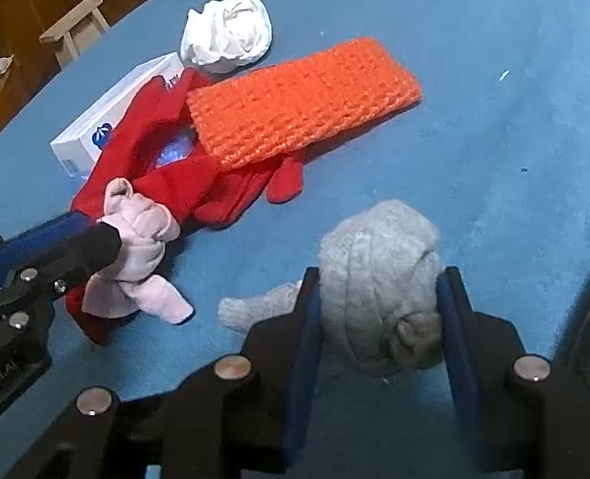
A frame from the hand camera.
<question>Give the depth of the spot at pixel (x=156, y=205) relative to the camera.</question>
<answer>8.7 inches</answer>
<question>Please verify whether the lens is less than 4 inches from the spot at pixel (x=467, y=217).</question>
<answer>nope</answer>
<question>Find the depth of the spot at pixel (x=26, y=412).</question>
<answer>8.4 inches</answer>
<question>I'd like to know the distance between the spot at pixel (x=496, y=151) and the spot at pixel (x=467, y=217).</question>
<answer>1.8 inches</answer>
